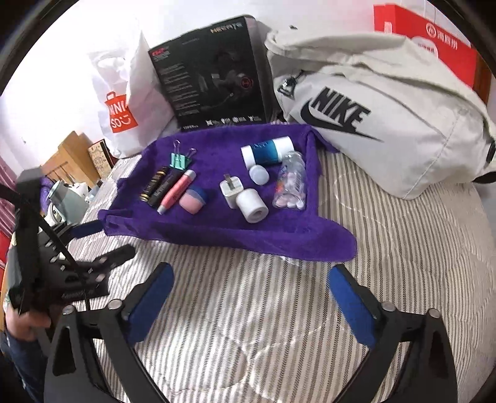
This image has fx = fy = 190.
**What is the longest measurement of the white roll seen at column 252, row 206? Give it in mm.**
42

**Tell me the width of the white roll seen at column 252, row 206 in the real world. Give it in mm.**
28

**Checking: how far is the white charger from my camera right now? Give it in mm.**
240

**What distance is there between the white roll seen at column 252, row 206 and the white cap seen at column 259, row 174? Give it in mm.**
58

